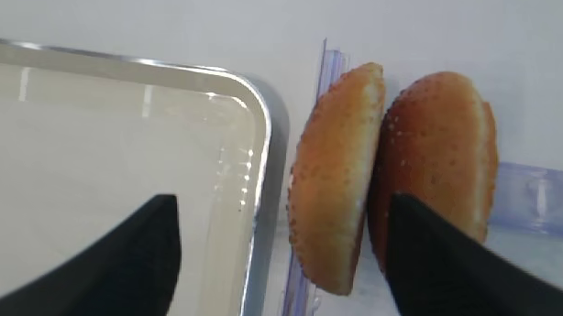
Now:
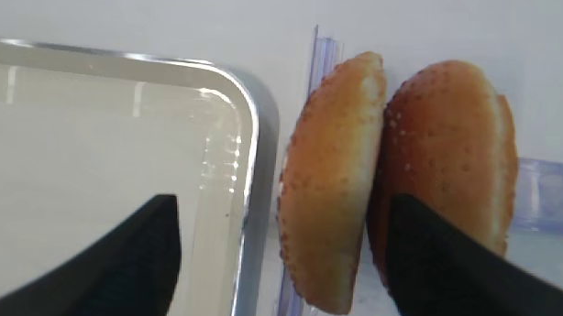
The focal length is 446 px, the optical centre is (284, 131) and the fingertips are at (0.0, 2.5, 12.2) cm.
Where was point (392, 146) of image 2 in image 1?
[390, 145]
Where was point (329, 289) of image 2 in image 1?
[332, 268]
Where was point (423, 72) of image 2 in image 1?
[419, 82]
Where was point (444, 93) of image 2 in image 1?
[435, 99]
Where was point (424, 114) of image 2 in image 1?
[418, 117]
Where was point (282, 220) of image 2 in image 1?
[291, 207]
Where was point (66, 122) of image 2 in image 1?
[83, 120]
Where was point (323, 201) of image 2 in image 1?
[328, 188]
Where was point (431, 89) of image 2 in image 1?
[424, 96]
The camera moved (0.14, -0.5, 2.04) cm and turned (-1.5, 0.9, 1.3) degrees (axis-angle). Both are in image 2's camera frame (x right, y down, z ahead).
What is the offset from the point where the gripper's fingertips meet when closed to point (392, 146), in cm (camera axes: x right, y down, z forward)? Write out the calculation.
Same point in image 1: (390, 145)
Lens distortion: small
With the camera's turn undone = (390, 145) rotated by (1.5, -0.9, -1.3) degrees = (383, 131)
Disparity in y = 131 − 146 = -15 px
Pixels from centre = 131 − 131 = 0 px
Depth = (focal length × move down − pixels from centre × move ahead) / disparity = (446 × (-0.5) − 0 × 2.04) / (-15) = (-223 − 0) / (-15) = -223 / (-15) = 14.9 cm
Right of the camera = (x − centre x) × depth / focal length = (392 − 284) × 14.9 / 446 = 3.6 cm
Down from the camera = (y − centre y) × depth / focal length = (146 − 131) × 14.9 / 446 = 0.5 cm
Offset = (right, down, depth) − fingertips = (3.6, 0.5, 14.9) − (0.0, 2.5, 12.2) = (3.6, -2.0, 2.7) cm
Between the fingers? no
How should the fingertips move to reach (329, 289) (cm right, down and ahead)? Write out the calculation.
Same point in image 1: (332, 268)
Lens distortion: small
With the camera's turn undone = (332, 268) rotated by (1.5, -0.9, -1.3) degrees = (328, 254)
Disparity in y = 254 − 289 = -35 px
Pixels from centre = 254 − 131 = 123 px
Depth = (focal length × move down − pixels from centre × move ahead) / disparity = (446 × (-0.5) − 123 × 2.04) / (-35) = (-223 − 250.92) / (-35) = -473.92 / (-35) = 13.5 cm
Right of the camera = (x − centre x) × depth / focal length = (329 − 284) × 13.5 / 446 = 1.4 cm
Down from the camera = (y − centre y) × depth / focal length = (289 − 131) × 13.5 / 446 = 4.8 cm
Offset = (right, down, depth) − fingertips = (1.4, 4.8, 13.5) − (0.0, 2.5, 12.2) = (1.4, 2.3, 1.3) cm
Between the fingers? no
